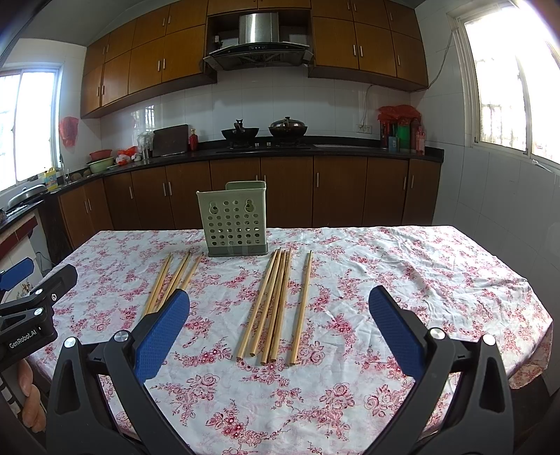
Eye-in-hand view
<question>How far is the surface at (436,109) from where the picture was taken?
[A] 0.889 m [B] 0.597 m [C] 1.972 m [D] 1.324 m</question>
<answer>[D]</answer>
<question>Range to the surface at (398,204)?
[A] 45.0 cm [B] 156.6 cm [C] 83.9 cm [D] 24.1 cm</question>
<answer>[B]</answer>
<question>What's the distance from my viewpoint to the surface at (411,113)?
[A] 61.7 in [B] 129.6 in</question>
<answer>[A]</answer>
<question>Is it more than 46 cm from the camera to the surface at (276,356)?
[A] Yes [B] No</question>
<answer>[B]</answer>
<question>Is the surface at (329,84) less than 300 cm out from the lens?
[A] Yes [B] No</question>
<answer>[A]</answer>
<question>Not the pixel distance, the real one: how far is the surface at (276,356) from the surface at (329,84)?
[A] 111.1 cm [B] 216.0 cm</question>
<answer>[B]</answer>
